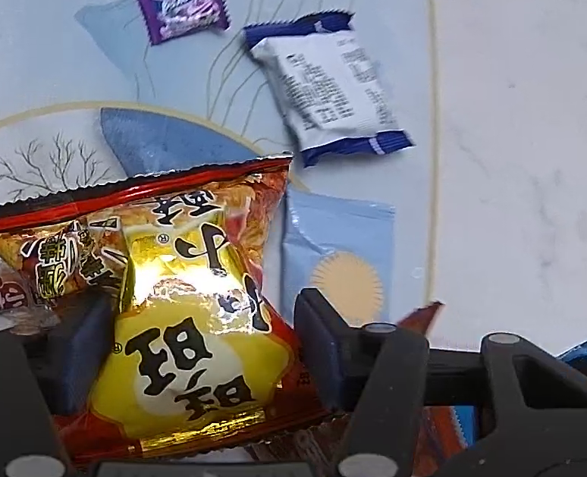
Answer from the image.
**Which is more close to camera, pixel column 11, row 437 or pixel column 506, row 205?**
pixel column 11, row 437

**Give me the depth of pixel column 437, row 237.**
11.8 in

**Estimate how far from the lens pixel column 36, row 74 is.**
9.1 in

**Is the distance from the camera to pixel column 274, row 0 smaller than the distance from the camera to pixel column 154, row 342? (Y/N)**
N

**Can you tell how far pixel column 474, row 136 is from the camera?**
12.8 in

